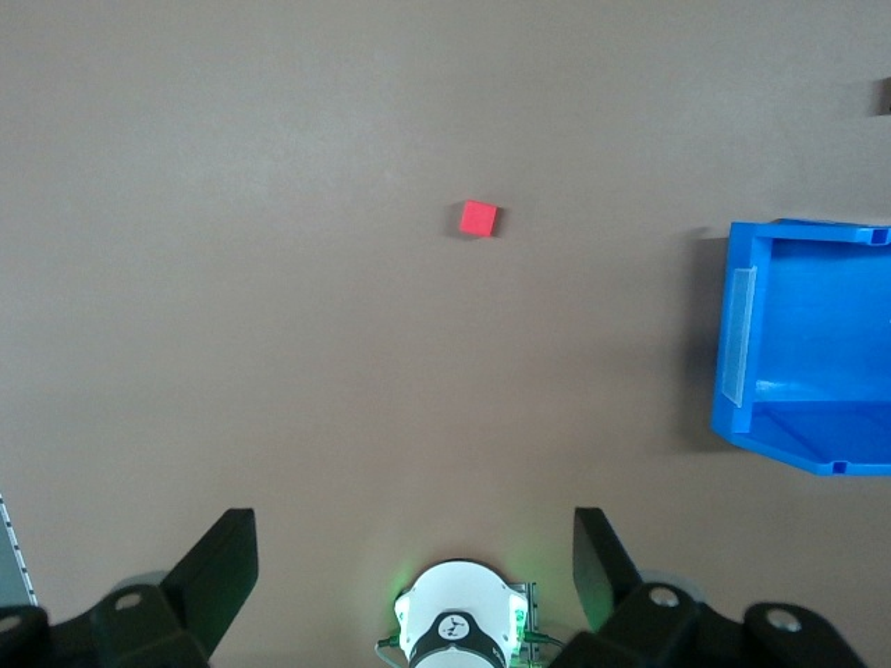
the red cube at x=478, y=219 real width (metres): 0.039
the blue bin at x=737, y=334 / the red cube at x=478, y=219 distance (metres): 0.311
